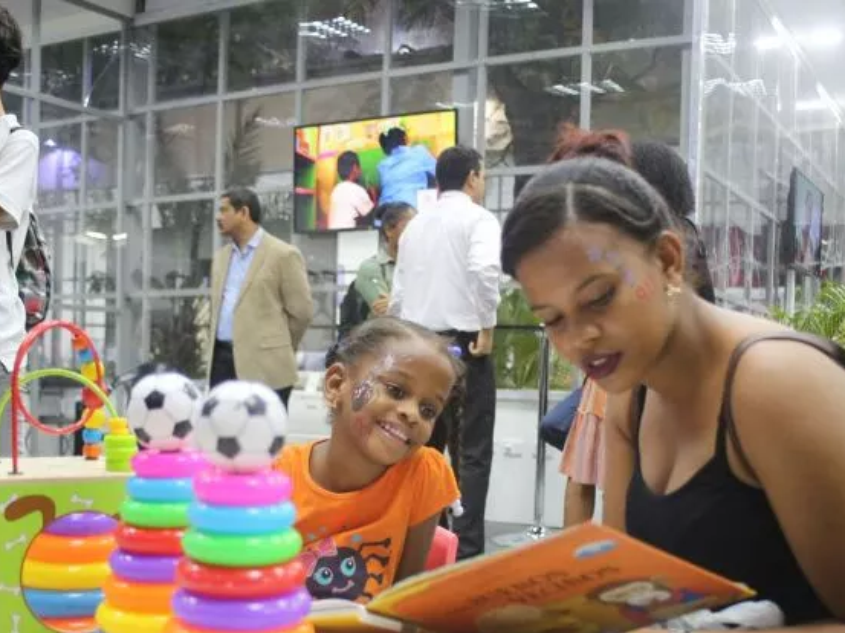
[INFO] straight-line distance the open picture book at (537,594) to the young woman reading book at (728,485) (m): 0.40
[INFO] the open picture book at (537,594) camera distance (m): 1.47
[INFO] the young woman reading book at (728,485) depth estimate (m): 1.76
